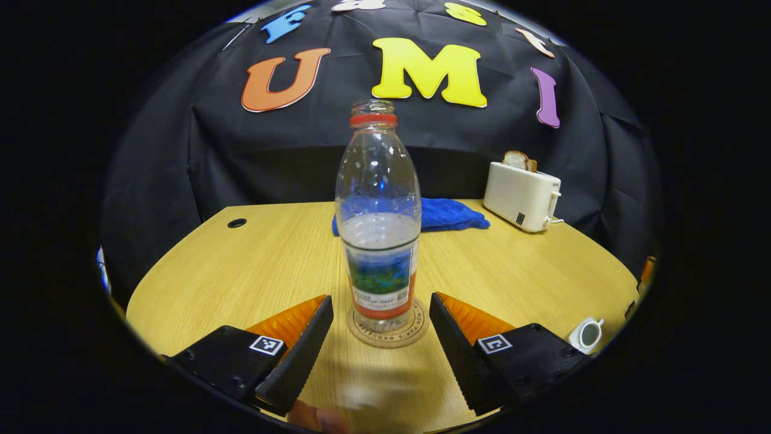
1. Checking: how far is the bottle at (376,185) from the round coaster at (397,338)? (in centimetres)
The 3D distance between the bottle at (376,185) and the round coaster at (397,338) comes to 15.5 centimetres.
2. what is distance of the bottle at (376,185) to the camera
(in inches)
The camera sees the bottle at (376,185) at a depth of 4.1 inches.
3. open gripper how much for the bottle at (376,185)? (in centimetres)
The estimated width of the bottle at (376,185) is 5.2 centimetres.
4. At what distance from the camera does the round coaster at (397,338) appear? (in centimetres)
Relative to the camera, the round coaster at (397,338) sits at a depth of 15.0 centimetres.
